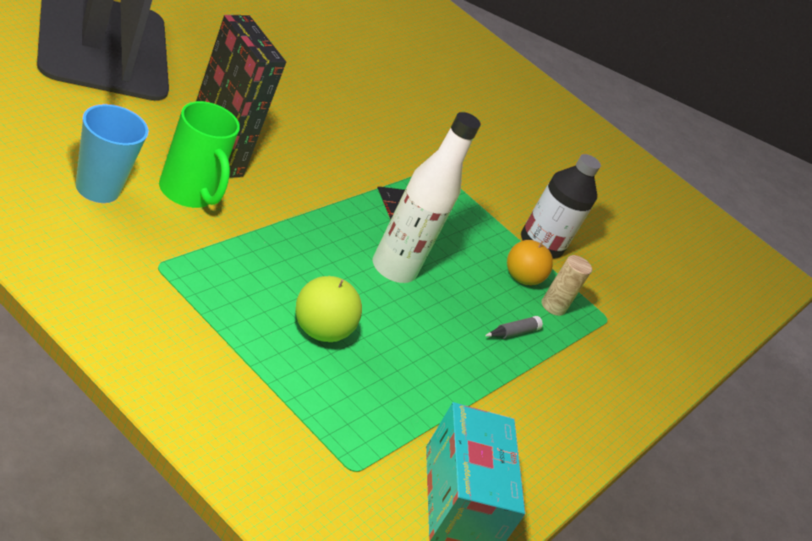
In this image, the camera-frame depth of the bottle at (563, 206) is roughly 1.56m.
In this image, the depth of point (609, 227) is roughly 1.74m.
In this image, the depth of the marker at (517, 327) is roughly 1.44m.
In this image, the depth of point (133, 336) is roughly 1.21m.
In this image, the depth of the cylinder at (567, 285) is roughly 1.49m.
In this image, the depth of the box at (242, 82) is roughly 1.40m.
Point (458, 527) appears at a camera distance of 1.15m.
